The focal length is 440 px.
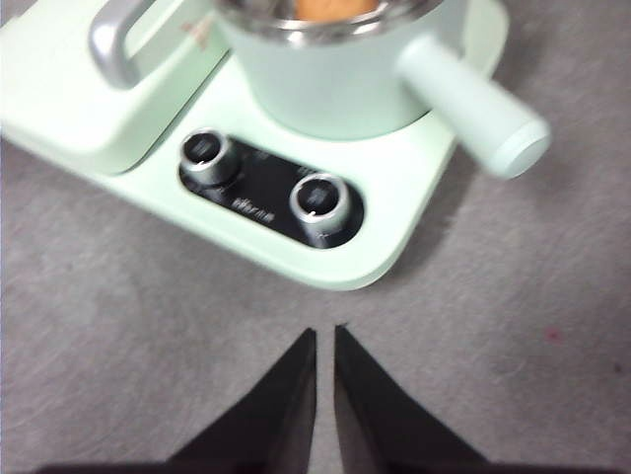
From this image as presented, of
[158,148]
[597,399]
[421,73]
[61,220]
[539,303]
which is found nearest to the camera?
[421,73]

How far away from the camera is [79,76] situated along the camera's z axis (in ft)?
1.021

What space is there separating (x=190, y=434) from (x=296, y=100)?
221mm

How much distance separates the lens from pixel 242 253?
11.16 inches

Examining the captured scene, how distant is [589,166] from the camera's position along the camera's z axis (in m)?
0.323

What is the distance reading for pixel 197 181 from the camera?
0.964 feet

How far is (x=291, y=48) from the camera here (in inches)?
9.09

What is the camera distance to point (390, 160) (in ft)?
0.934

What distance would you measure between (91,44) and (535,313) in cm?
32.6

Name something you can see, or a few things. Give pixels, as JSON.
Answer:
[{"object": "potato", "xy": [332, 9]}]

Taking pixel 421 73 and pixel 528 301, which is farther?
pixel 528 301

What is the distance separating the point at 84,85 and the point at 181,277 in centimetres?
14.9

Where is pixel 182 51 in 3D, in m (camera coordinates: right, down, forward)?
(-0.098, -0.128, 0.312)

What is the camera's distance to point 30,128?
30.7 centimetres

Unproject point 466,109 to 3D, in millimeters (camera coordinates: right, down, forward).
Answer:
(69, -61, 215)

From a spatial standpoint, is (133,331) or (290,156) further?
(133,331)

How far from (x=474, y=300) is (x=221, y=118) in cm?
21.7

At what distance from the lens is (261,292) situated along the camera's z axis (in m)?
0.320
